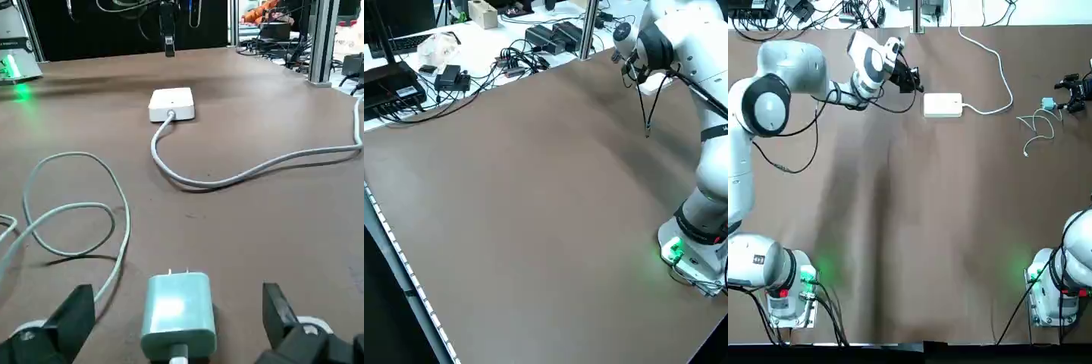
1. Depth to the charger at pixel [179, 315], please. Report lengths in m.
Its depth is about 0.165m.
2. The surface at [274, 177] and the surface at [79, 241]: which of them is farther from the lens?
That's the surface at [274, 177].
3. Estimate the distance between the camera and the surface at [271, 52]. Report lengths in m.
About 1.328m from the camera.
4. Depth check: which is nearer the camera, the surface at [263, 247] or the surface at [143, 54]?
Should be the surface at [263, 247].
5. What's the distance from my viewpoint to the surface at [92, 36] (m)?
Roughly 1.682m.
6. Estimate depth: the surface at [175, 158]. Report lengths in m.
Maybe 0.415m.
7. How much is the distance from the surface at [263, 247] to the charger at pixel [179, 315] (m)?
0.106m or so.
